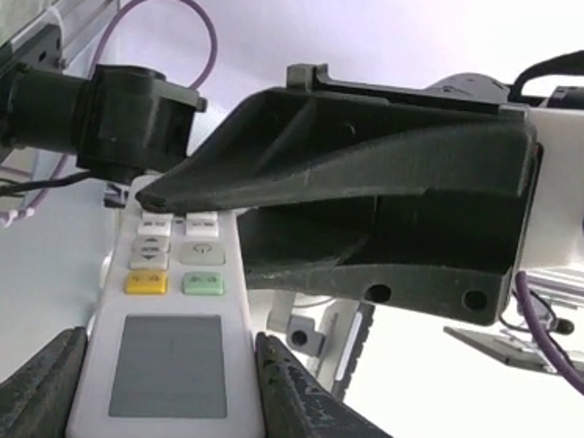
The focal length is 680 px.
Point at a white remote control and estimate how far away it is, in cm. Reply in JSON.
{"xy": [163, 432], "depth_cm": 11.2}
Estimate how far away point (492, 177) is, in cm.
21.3
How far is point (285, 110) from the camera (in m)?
0.246
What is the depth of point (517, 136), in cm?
20.6
